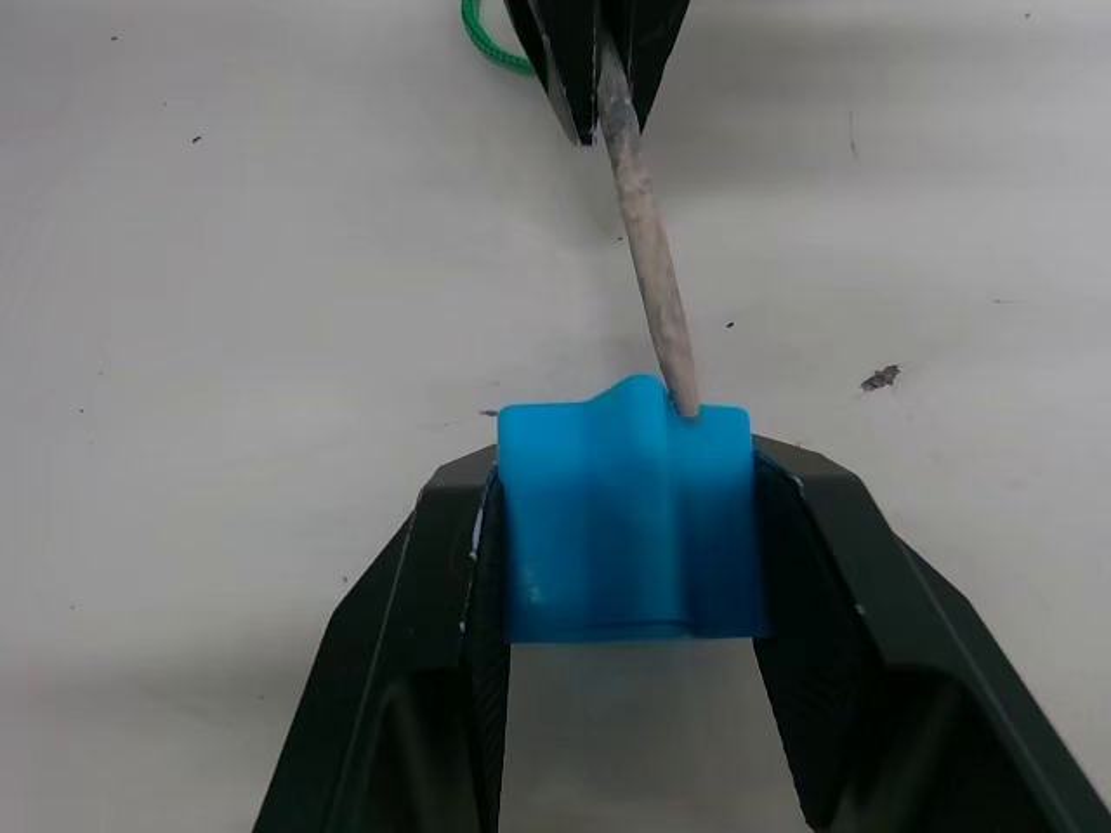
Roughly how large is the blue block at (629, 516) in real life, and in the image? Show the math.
Physical size ≈ 2.9 cm
Edges: (623, 381), (636, 639)
Apparent size = sqrt((636 - 623)^2 + (639 - 381)^2) = 258 px
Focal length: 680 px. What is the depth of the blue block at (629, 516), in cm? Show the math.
Distance = focal length * physical size / apparent size = 680 * 2.9 / 258 = 7.6 cm
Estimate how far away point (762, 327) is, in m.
0.110
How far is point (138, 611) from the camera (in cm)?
9.3
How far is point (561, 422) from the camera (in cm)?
8.2
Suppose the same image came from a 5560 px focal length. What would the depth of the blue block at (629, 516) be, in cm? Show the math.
Distance = focal length * physical size / apparent size = 5560 * 2.9 / 258 = 62.5 cm
